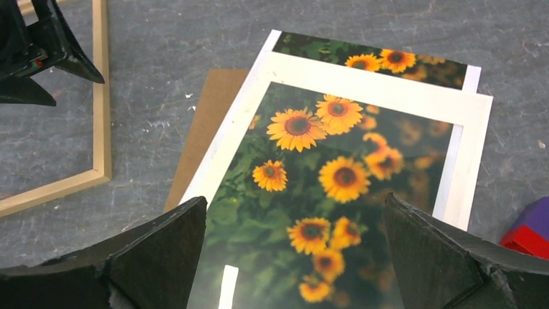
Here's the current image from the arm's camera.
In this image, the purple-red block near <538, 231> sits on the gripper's right.
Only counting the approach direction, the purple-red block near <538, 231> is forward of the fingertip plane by 5.1 cm.
